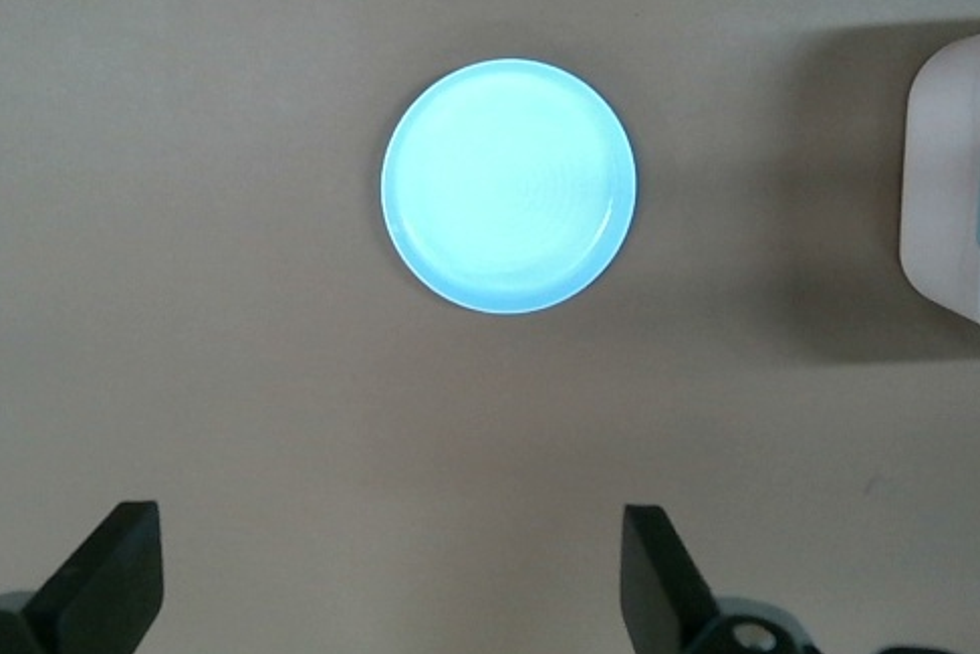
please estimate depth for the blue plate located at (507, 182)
582 mm

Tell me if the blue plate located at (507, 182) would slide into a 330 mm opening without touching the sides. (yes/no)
Yes

